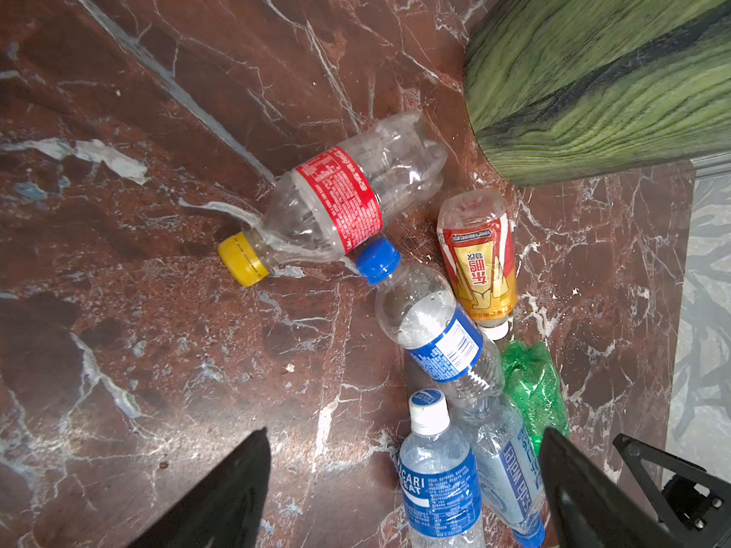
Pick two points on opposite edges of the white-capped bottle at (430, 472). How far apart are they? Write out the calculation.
Actual span ≈ 5.9 cm
Edge pixels: (399, 477), (475, 465)
Span in the image = √((475 − 399)² + (477 − 465)²) = 77 px
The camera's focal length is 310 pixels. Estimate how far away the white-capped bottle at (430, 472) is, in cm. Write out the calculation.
Depth = focal length × actual span / span in the image = 310 × 5.9 / 77 = 23.8 cm
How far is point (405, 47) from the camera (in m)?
0.278
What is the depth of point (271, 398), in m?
0.217
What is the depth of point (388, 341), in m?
0.268
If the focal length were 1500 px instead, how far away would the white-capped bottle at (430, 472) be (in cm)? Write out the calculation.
Depth = focal length × actual span / span in the image = 1500 × 5.9 / 77 = 114.9 cm
